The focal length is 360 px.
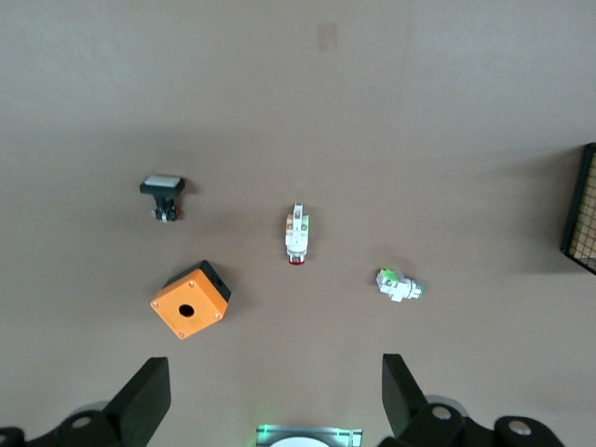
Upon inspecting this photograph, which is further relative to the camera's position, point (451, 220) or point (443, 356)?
point (443, 356)

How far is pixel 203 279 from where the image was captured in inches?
19.81

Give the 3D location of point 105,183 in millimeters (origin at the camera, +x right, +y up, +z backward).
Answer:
(-273, 61, -502)

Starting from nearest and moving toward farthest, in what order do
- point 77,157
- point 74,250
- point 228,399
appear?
point 77,157
point 74,250
point 228,399

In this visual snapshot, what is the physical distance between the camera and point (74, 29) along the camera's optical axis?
43.0cm

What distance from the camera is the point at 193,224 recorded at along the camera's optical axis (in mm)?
522

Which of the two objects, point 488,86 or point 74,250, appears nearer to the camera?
point 488,86

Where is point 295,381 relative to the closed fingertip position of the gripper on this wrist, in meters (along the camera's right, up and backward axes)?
(0.001, -0.206, -0.463)

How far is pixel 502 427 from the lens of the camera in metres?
0.098

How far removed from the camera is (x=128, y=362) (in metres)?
0.621

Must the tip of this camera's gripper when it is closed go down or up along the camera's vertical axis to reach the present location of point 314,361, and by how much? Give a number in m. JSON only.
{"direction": "down", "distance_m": 0.165}

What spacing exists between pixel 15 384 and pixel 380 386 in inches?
25.71

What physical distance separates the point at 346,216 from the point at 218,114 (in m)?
0.220

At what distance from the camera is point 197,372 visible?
626 mm

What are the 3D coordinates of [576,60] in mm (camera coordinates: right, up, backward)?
(329, 199, -428)

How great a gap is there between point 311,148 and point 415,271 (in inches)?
9.48

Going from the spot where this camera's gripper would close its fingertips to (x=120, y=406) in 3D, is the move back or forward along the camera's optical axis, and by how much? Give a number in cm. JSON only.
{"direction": "back", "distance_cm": 5.0}

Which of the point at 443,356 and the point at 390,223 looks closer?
the point at 390,223

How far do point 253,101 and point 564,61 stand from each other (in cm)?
37.8

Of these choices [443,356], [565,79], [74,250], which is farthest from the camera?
[443,356]

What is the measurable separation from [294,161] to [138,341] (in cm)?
40.4

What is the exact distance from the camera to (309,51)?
16.99 inches

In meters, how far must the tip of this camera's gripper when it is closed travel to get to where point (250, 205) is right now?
0.362

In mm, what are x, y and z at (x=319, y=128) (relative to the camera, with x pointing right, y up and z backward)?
(24, 127, -466)

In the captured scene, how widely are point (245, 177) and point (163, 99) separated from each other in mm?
142

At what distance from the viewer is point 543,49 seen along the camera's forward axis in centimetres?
42.4

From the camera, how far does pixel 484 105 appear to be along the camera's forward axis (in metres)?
0.449
